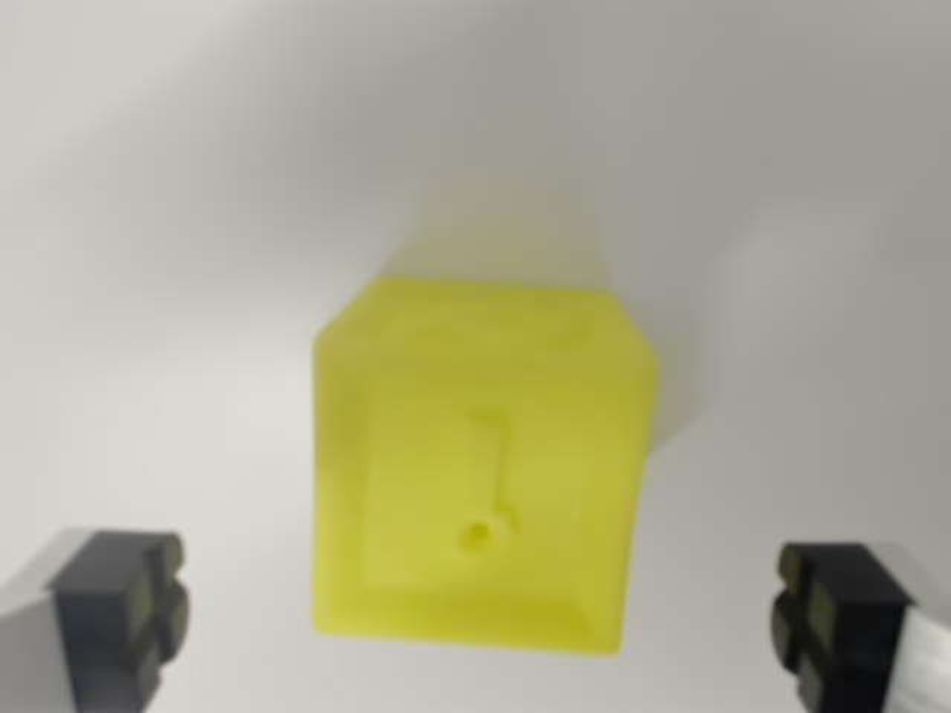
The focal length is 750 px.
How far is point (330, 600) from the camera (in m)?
0.127
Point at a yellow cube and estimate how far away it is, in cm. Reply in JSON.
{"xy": [483, 409], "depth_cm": 12.0}
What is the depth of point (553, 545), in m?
0.126
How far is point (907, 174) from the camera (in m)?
0.158
